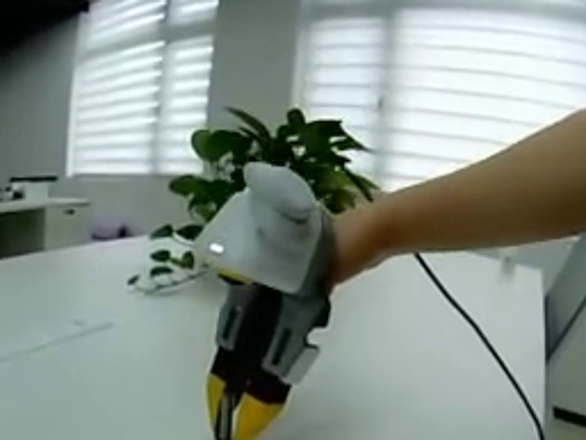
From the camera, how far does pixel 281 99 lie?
2.97 m

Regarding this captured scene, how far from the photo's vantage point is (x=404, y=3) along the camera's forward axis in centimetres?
259.6

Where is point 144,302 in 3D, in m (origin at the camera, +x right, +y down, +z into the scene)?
(-0.249, 0.132, 0.775)

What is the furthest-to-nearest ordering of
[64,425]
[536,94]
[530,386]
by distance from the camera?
[536,94] → [530,386] → [64,425]

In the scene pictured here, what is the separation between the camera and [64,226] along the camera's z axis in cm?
296.2

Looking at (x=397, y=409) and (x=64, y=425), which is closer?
(x=64, y=425)

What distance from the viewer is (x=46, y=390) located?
1.377 ft

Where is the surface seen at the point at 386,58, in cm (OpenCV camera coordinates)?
(53.5, -96.1, 266.4)

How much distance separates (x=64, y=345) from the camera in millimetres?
548

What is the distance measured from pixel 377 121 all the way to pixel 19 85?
4.07m

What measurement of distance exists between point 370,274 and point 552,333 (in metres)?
0.47

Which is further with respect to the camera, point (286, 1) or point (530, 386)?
point (286, 1)

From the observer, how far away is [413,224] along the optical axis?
0.33 meters

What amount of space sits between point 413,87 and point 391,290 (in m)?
1.86

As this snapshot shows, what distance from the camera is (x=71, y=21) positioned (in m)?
4.20

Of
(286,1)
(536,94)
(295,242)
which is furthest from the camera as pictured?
(286,1)

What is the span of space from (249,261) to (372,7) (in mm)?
2795

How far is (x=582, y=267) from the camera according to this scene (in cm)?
108.4

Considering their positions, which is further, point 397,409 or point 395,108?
point 395,108

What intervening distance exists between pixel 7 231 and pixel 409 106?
268.6cm

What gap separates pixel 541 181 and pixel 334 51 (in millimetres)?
2739

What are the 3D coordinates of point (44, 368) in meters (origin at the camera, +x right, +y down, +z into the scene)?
(-0.282, 0.154, 0.473)

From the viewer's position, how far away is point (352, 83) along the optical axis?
2.78m
